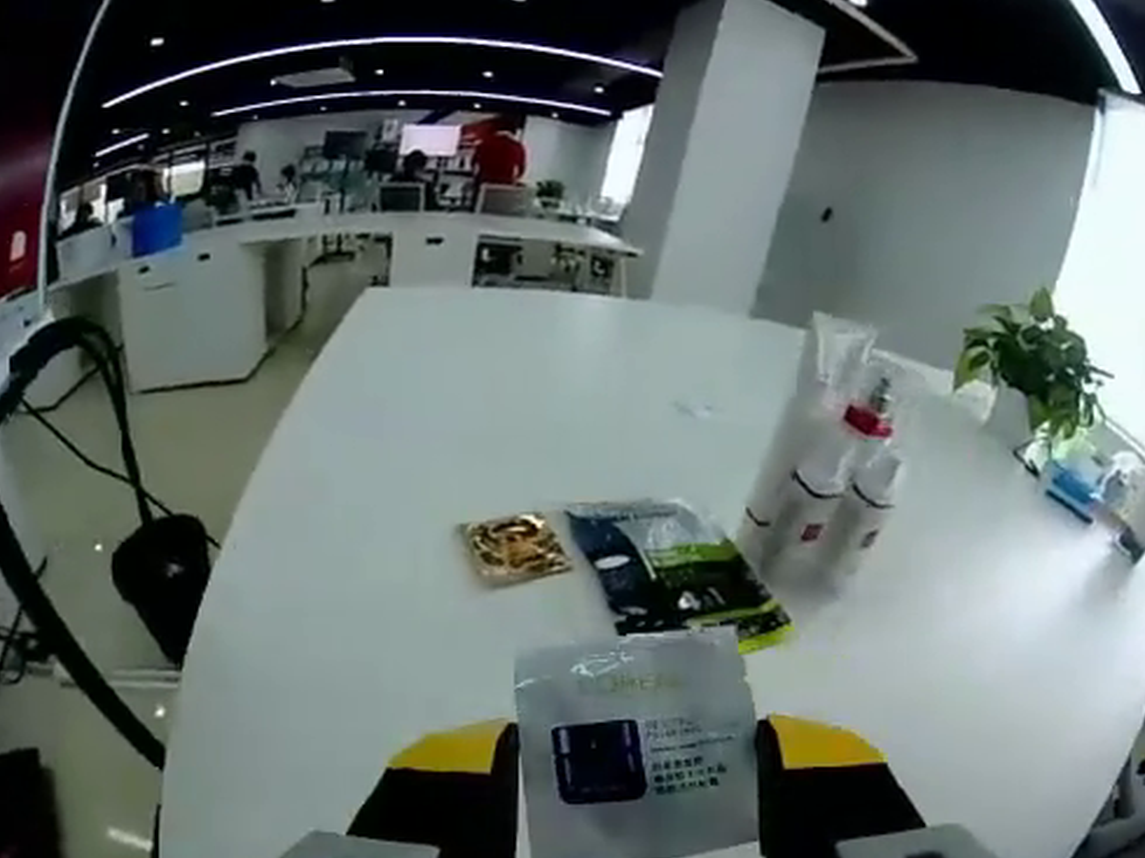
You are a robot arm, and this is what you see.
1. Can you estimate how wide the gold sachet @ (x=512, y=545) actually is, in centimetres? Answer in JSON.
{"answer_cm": 5.9}
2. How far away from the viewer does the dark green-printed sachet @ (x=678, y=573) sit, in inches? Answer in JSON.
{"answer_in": 12.5}
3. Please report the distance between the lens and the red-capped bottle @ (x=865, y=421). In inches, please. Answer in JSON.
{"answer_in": 11.8}
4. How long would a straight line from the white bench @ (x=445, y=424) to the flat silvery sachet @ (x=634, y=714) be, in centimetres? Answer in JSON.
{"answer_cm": 37.5}
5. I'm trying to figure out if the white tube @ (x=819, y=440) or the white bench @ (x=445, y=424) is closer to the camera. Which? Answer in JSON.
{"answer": "white tube"}
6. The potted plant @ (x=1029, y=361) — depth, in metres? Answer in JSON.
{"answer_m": 0.777}
